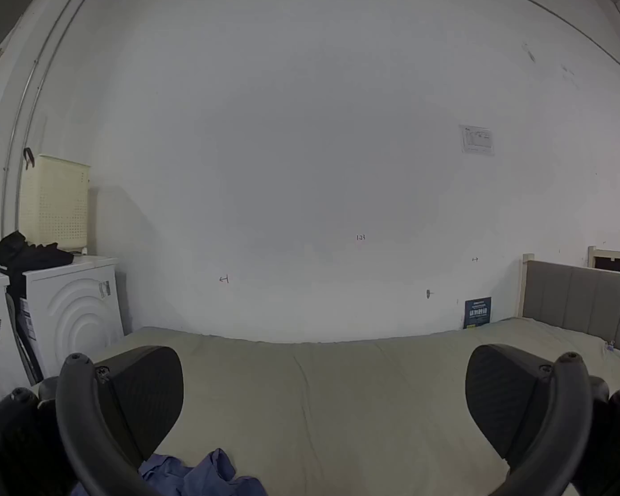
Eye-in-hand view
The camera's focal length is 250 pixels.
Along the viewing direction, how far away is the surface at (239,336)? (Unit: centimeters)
118.5 cm

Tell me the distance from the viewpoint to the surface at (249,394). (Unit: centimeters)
68.3 cm

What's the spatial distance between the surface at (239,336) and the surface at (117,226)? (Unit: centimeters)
93.1 cm

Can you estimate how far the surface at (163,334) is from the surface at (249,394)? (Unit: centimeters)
63.4 cm

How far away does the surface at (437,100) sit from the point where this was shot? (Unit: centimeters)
105.9 cm

